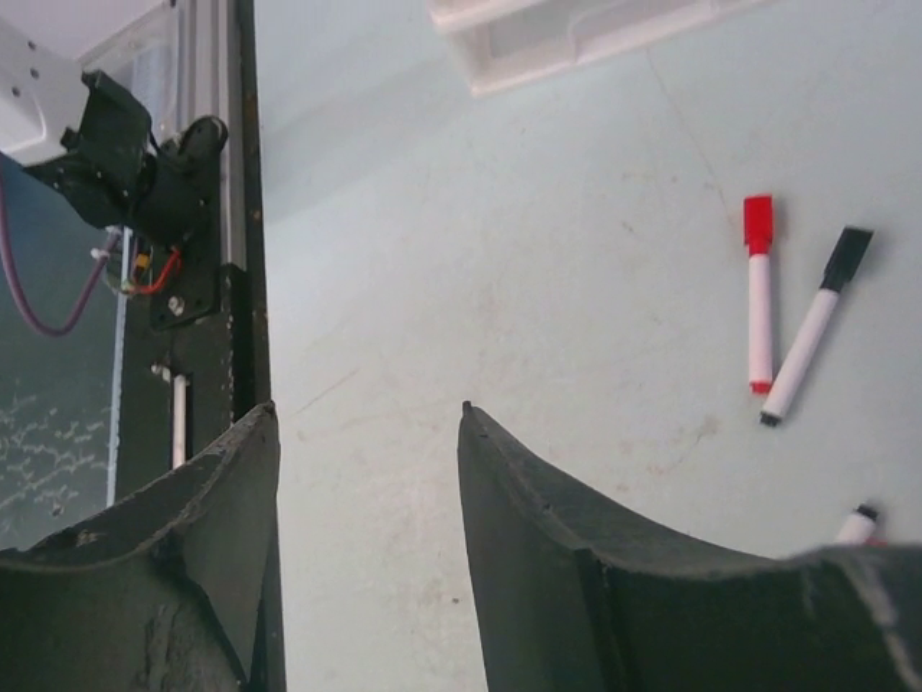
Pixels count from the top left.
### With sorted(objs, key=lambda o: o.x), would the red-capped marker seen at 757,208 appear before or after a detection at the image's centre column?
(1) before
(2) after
2

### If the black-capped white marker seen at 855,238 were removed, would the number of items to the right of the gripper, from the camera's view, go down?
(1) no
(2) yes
2

